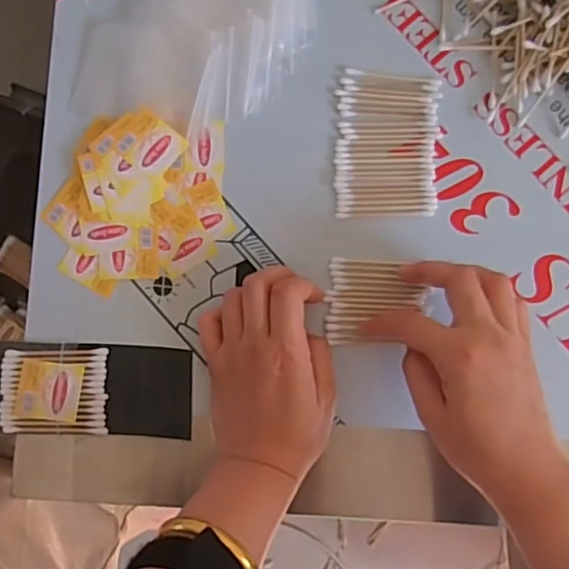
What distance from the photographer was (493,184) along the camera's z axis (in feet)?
1.41

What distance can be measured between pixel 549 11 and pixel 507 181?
0.12 metres

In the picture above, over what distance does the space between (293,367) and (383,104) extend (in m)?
0.20

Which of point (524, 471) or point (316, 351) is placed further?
point (316, 351)

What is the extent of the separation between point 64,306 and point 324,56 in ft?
0.87

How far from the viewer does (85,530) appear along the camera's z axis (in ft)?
1.61

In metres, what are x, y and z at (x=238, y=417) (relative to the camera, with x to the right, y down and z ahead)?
(-0.030, 0.085, 0.387)

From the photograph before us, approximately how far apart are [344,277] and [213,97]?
6.37 inches

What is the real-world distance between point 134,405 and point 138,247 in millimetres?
111

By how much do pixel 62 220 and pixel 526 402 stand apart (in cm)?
32.8

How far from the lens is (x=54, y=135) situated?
0.42 meters

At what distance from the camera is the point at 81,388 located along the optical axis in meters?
0.41

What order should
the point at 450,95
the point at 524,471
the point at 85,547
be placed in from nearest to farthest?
the point at 524,471
the point at 450,95
the point at 85,547

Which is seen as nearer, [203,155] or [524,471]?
[524,471]

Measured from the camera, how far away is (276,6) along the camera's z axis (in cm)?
41.2

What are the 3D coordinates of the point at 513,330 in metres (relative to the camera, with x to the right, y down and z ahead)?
(0.139, 0.027, 0.360)

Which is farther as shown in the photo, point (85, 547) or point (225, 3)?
point (85, 547)

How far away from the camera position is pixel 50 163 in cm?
42.0

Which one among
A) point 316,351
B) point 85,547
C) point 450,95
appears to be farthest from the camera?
point 85,547

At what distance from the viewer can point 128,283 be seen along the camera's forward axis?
420 millimetres

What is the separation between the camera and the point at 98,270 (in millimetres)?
420

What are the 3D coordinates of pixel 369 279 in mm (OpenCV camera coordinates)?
(61, -4, 421)

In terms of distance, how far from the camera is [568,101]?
0.43m
